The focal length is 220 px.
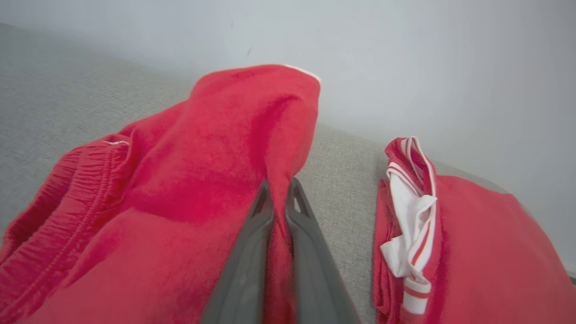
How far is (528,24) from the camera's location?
26.7 centimetres

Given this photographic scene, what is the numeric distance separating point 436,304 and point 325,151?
169mm

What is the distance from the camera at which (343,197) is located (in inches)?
8.26

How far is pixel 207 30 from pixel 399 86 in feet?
1.122

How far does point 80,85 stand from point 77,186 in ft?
0.624

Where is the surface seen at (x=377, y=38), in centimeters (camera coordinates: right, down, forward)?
(13.4, -21.1, 32.6)

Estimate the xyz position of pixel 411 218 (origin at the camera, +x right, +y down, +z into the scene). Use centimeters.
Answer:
(9.8, 3.1, 17.4)

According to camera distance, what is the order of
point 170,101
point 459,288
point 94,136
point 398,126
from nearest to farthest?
1. point 459,288
2. point 94,136
3. point 170,101
4. point 398,126

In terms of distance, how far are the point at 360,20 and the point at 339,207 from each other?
0.944ft

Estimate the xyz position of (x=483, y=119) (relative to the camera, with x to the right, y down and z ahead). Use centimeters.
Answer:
(33.4, -10.2, 36.6)

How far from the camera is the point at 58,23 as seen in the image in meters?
0.424

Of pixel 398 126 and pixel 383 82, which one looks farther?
pixel 398 126

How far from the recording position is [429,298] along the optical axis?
0.139m

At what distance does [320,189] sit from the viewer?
0.210 metres

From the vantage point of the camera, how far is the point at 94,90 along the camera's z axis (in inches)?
9.22

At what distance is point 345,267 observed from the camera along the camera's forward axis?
16.5 cm

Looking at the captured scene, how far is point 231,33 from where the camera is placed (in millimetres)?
369

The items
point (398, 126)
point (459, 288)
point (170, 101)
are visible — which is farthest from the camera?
point (398, 126)

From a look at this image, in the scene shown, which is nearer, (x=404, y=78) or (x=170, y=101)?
(x=170, y=101)

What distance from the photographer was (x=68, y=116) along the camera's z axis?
200mm

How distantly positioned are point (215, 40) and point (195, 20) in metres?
0.042

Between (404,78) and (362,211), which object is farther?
(404,78)

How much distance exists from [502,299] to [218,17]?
1.589 ft
